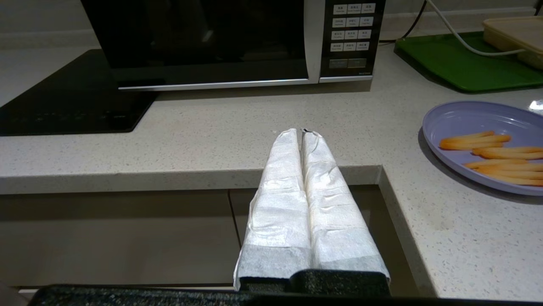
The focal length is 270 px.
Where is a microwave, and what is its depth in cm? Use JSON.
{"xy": [181, 45], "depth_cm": 46.5}
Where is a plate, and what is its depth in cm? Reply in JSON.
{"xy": [459, 118], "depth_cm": 41.8}
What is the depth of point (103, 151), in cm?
41.8
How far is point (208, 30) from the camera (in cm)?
44.9
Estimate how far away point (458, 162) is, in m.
0.353
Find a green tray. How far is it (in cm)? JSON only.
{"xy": [477, 73], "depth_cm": 54.5}
